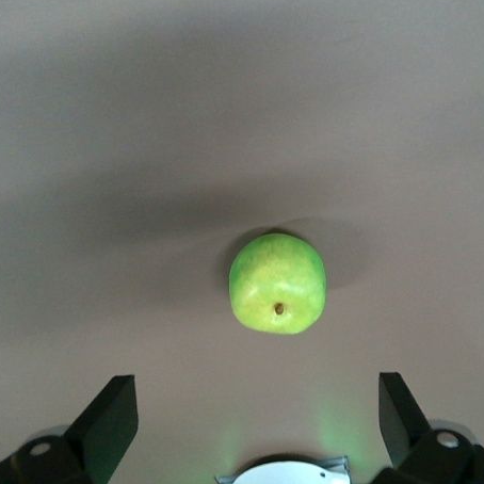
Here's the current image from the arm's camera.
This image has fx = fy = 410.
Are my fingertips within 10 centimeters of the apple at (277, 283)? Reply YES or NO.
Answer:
NO
